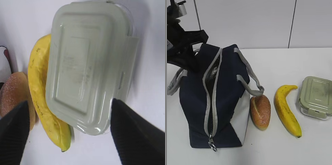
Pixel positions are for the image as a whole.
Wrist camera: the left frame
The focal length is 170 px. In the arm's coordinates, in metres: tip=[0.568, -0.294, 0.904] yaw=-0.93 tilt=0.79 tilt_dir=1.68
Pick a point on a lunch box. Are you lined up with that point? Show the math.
Lunch box: at (87, 65)
Going straight down, the gripper lands at: (108, 99)
Gap right in the image ≈ -0.023 m
Gap up in the image ≈ 0.033 m
Image right, in the arm's axes = (cos(yaw), sin(yaw)) = (cos(-0.93), sin(-0.93)) = (0.598, -0.802)
Image up, in the arm's axes = (-sin(yaw), cos(yaw)) = (0.802, 0.598)
Move = gap right · image right + gap up · image up = -0.023 · (0.598, -0.802) + 0.033 · (0.802, 0.598) = (0.013, 0.038) m
Goal = tip + move = (0.568, -0.294) + (0.013, 0.038) = (0.581, -0.256) m
Distance to move = √(0.013² + 0.038²) = 0.040 m
Lined up (within 0.02 m)? 0.040 ≥ 0.02, so no
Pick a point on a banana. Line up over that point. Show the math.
Banana: at (41, 93)
Going straight down, the gripper lands at: (108, 99)
Gap right in the image ≈ -0.134 m
Gap up in the image ≈ -0.011 m (as if seen from straight overhead; perspective puts the point's pixel above the landing spot)
Image right, in the arm's axes = (cos(yaw), sin(yaw)) = (cos(-0.93), sin(-0.93)) = (0.598, -0.802)
Image up, in the arm's axes = (-sin(yaw), cos(yaw)) = (0.802, 0.598)
Move = gap right · image right + gap up · image up = -0.134 · (0.598, -0.802) + (-0.011) · (0.802, 0.598) = (-0.089, 0.101) m
Goal = tip + move = (0.568, -0.294) + (-0.089, 0.101) = (0.479, -0.193) m
Distance to move = √((-0.089)² + 0.101²) = 0.135 m
Lined up to begin with (within 0.02 m)? 0.135 ≥ 0.02, so no
